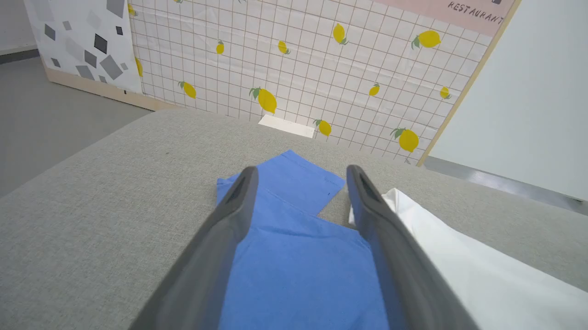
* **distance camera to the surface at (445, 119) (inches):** 33.2
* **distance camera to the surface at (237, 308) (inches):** 6.9
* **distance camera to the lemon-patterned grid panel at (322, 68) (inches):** 32.8
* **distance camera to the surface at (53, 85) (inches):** 43.6
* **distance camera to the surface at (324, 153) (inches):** 15.9
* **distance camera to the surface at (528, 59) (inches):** 33.0
